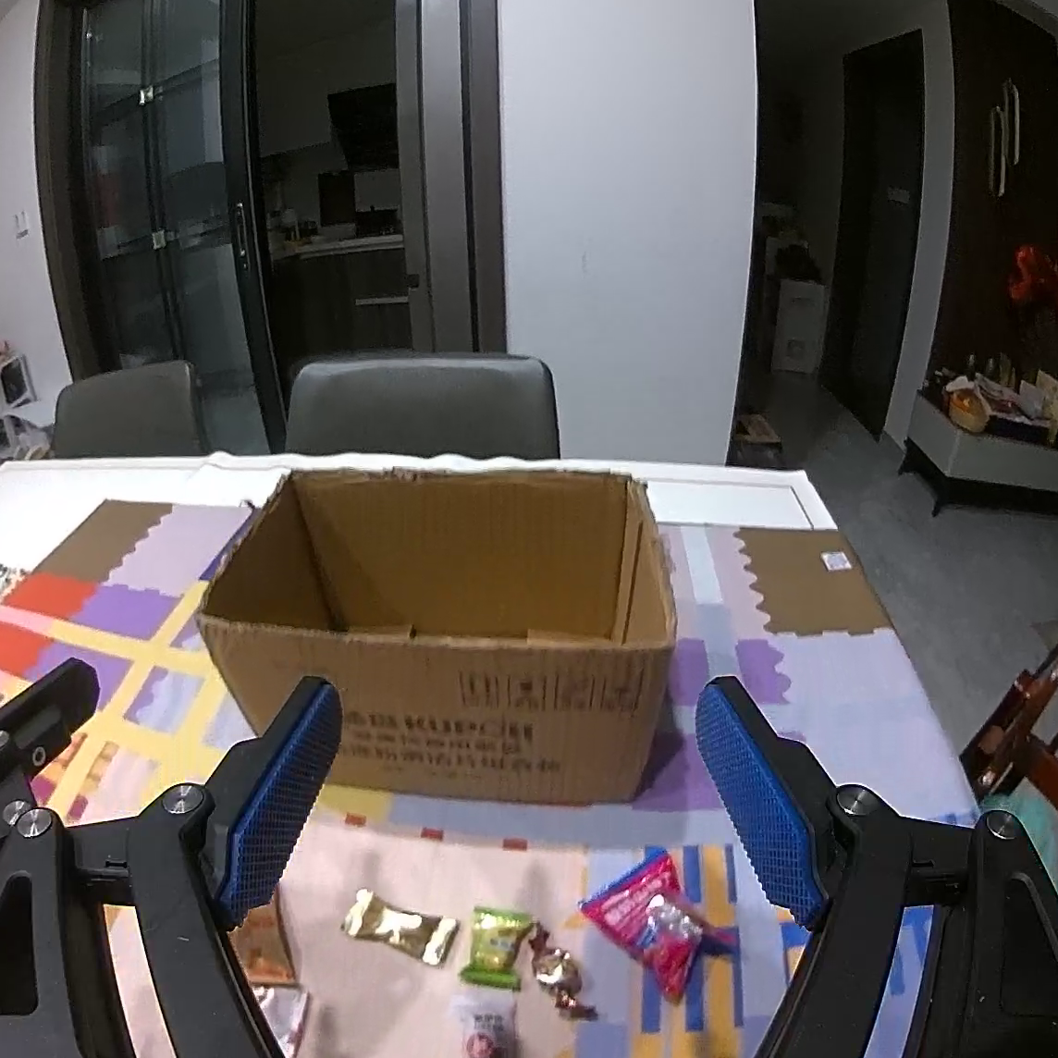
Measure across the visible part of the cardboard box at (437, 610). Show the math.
Physical size: about 19.9 cm
Edges: (427, 794), (445, 473)
Size in pixels = sqrt((445 - 427)^2 + (794 - 473)^2) = 322 px
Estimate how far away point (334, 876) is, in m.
0.28
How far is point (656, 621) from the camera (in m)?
0.28
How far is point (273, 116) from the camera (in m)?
2.69
